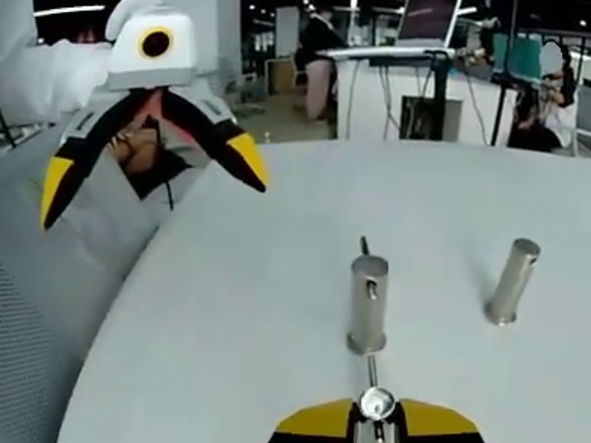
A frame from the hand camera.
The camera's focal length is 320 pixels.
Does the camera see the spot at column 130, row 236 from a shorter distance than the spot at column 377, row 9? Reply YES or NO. YES
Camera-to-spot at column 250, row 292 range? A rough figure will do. 25 cm
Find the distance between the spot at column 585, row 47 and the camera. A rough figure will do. 301 cm
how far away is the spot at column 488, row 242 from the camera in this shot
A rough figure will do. 27 cm
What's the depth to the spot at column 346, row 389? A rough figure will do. 16 cm
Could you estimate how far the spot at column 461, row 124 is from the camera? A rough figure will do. 189 cm
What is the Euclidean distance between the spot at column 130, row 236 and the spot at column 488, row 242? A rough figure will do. 37 cm
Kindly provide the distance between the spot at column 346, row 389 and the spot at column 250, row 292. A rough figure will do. 11 cm
